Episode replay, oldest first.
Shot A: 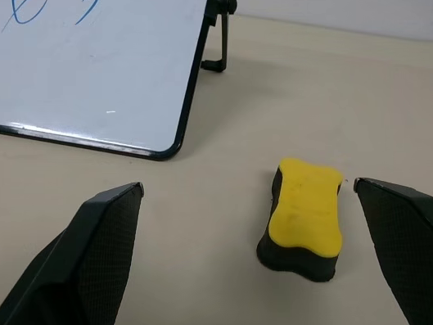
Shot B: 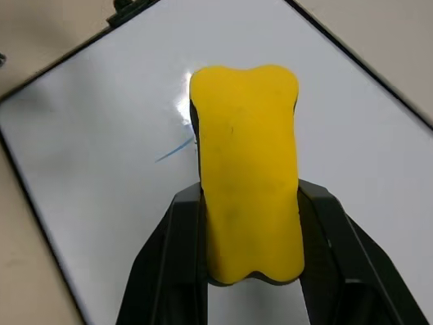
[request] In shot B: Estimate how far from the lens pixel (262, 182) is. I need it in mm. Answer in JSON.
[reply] {"answer_mm": 88}
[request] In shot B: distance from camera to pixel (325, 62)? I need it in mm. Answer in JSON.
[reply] {"answer_mm": 180}
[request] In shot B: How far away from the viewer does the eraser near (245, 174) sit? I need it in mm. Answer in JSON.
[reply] {"answer_mm": 88}
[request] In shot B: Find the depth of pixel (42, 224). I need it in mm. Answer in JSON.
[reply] {"answer_mm": 160}
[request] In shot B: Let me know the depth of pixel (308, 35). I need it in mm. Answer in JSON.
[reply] {"answer_mm": 186}
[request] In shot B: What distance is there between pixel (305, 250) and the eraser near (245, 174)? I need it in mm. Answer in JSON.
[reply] {"answer_mm": 25}
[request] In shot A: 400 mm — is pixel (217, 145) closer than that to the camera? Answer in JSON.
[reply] {"answer": true}
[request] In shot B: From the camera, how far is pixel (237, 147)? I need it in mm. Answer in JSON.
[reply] {"answer_mm": 91}
